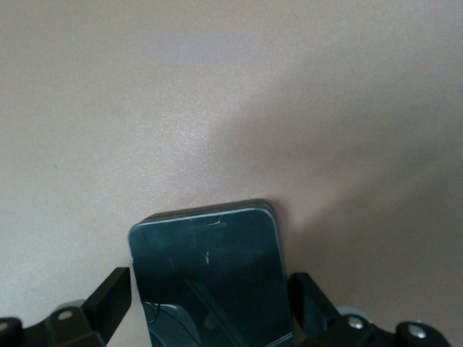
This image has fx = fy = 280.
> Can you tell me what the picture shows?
A dark, glossy smartphone sits between two black gripper fingers at the bottom of the view, against a plain, pale surface.
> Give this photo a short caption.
Dark phone between black gripper fingers
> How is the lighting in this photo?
It's rather dim and uneven, with a soft shadow falling across the right side.
> From the wrist camera's point of view, how high or low is the phone near (210, 275) relative to the gripper's aim in metres? Just the number. Use signs: + is up.
0.015
